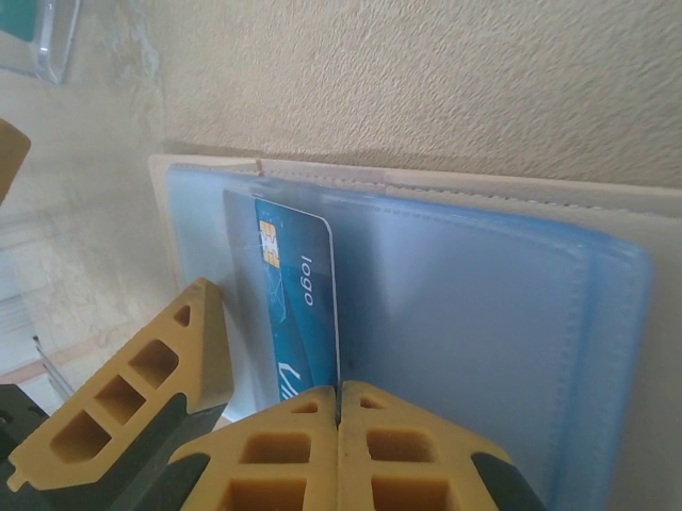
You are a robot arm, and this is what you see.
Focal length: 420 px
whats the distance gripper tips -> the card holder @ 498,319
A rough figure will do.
It's 4 cm.
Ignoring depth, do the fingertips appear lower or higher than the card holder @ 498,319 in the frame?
In the frame, the fingertips appear lower than the card holder @ 498,319.
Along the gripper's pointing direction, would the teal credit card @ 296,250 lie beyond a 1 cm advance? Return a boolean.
true
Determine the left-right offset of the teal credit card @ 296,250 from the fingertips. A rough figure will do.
That's 1 cm left.
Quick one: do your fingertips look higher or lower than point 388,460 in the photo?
The fingertips are higher in the photo.
